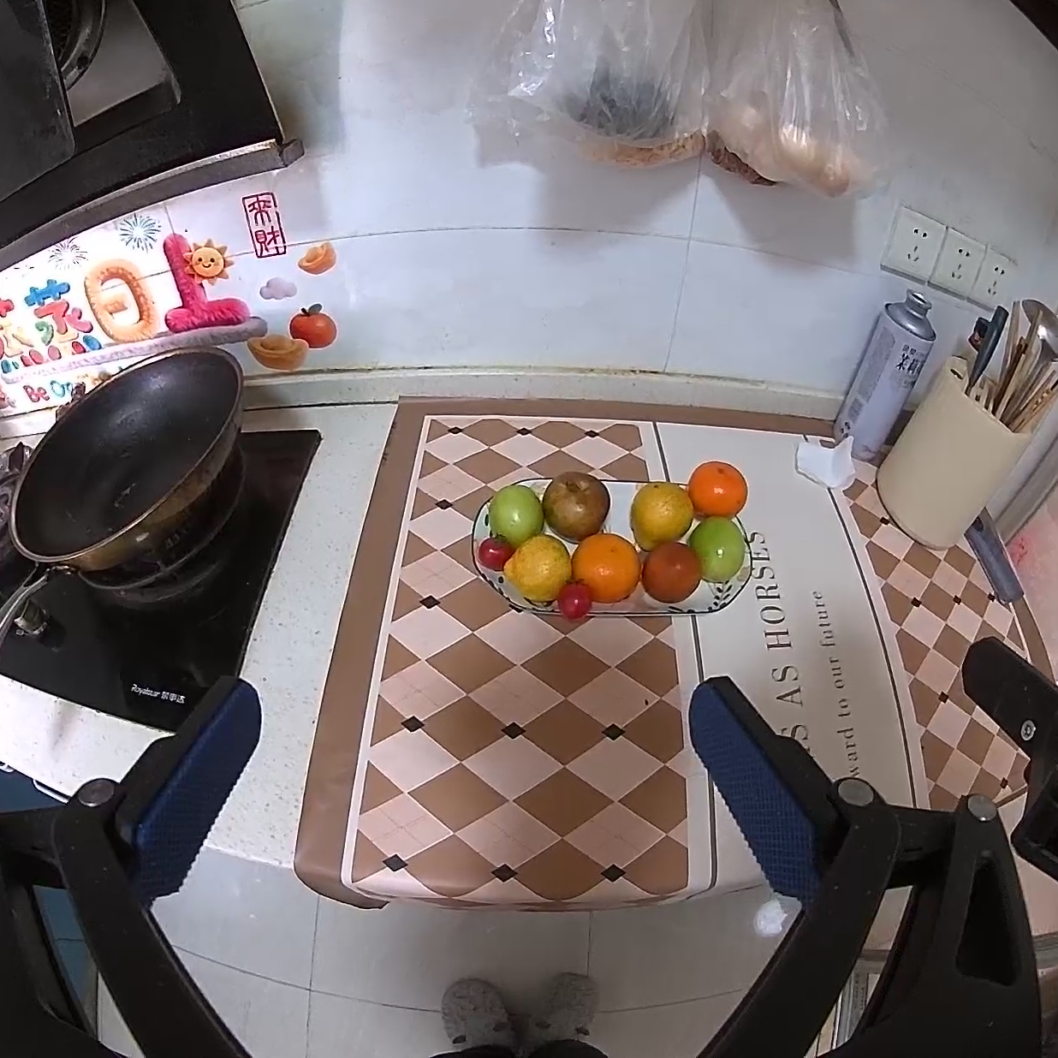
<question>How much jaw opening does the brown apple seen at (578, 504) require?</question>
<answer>6cm</answer>
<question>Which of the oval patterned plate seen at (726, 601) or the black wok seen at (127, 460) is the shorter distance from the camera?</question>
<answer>the oval patterned plate</answer>
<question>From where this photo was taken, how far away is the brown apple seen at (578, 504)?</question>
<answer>48cm</answer>
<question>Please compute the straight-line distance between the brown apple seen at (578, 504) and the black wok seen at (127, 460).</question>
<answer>54cm</answer>
